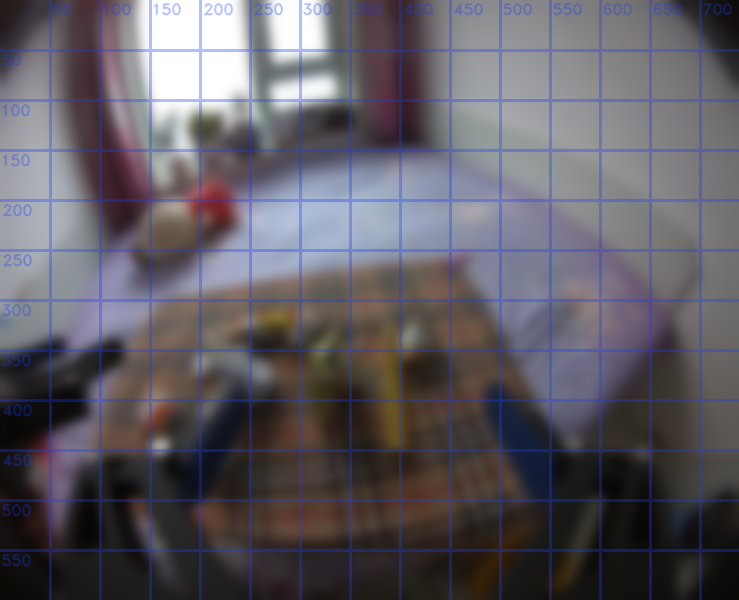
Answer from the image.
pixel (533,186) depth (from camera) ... 108.0 cm.
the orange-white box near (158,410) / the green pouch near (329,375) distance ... 22.6 cm.
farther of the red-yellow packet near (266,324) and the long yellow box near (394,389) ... The red-yellow packet.
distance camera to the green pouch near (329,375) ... 24.3 cm.
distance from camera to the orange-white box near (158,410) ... 25.4 cm.
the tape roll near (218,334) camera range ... 35.9 cm.
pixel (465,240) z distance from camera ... 94.0 cm.
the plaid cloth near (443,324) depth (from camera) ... 35.3 cm.
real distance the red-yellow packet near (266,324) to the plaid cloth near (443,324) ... 22.2 cm.
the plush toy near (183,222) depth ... 96.6 cm.
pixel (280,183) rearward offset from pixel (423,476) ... 123.7 cm.
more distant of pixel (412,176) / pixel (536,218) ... Pixel (412,176).
